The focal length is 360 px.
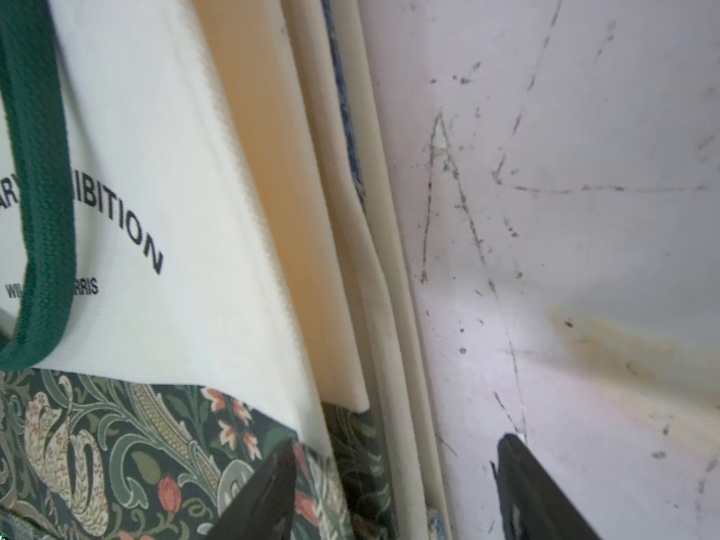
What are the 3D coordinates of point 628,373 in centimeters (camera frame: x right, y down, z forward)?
(7.6, 2.7, 9.7)

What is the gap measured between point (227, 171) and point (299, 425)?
0.065 meters

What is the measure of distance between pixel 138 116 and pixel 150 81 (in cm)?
1.3

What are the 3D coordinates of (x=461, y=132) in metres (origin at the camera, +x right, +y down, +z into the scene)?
(0.030, -0.037, 0.101)

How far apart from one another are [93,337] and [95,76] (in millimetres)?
111

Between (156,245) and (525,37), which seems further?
(156,245)

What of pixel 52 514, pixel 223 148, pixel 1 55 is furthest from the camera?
pixel 52 514

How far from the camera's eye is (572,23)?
81 mm

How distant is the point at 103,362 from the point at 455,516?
0.165 meters

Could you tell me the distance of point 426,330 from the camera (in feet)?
0.412

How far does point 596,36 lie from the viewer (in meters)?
0.079

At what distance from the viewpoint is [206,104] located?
0.084 meters

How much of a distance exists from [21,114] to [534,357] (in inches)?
6.84

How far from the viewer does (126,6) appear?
90 mm

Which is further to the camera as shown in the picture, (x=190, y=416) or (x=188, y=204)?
(x=190, y=416)

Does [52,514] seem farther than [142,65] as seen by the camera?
Yes

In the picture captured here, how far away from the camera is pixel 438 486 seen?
0.138 metres

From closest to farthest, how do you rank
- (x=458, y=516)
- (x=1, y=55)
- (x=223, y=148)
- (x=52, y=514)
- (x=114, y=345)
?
(x=223, y=148)
(x=1, y=55)
(x=458, y=516)
(x=114, y=345)
(x=52, y=514)

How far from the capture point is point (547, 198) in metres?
0.094

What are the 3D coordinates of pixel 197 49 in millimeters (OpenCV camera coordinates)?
(-35, -45, 80)

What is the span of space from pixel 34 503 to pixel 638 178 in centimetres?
36.3

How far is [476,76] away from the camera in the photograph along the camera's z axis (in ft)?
0.310

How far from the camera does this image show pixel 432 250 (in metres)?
0.116
